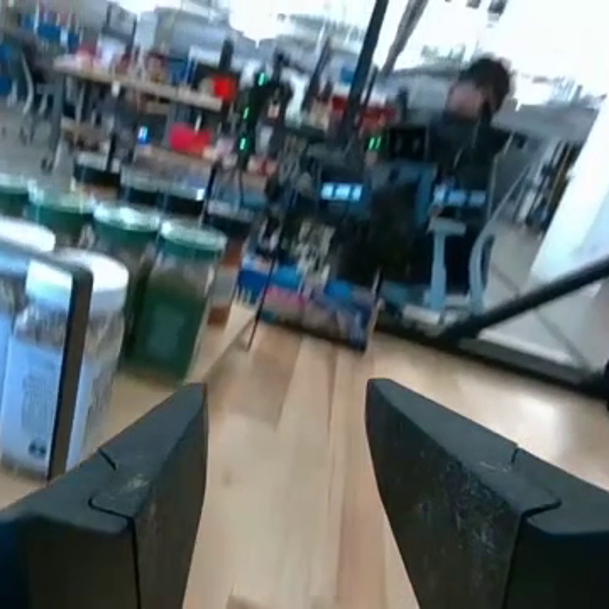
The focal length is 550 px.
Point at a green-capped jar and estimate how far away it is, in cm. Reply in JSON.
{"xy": [61, 210], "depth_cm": 35.1}
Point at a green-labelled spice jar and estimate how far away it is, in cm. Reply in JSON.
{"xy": [124, 225], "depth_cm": 36.5}
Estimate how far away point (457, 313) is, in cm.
79.2
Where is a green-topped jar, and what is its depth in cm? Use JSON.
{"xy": [170, 323], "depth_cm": 37.9}
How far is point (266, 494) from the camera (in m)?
0.357
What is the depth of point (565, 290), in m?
0.711
